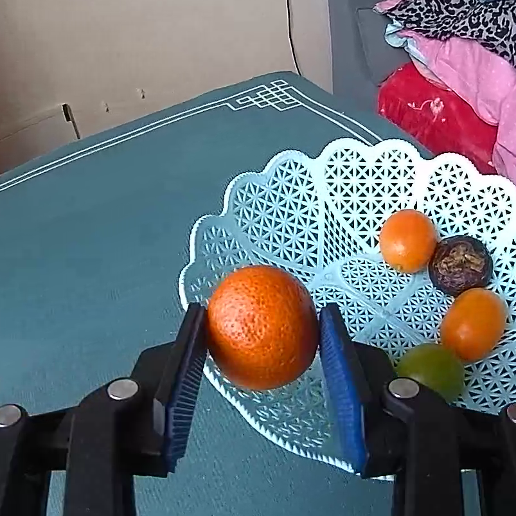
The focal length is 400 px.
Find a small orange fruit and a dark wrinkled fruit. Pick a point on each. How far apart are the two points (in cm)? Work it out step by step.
Small orange fruit: at (263, 321), depth ≈ 10.7 cm
Dark wrinkled fruit: at (462, 263), depth ≈ 21.3 cm
Offset in the image plane ≈ 12.0 cm
Depth offset = 21.3 - 10.7 = 10.6 cm
Distance = √(offset in the image plane² + depth offset²) = √(12.0² + 10.6²) = 16.0 cm
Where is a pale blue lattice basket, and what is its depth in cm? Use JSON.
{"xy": [309, 216], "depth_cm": 26.5}
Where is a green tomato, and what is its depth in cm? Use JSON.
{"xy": [430, 364], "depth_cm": 16.3}
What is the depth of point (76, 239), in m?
0.303
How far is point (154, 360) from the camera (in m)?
0.093
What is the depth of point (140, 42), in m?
1.248
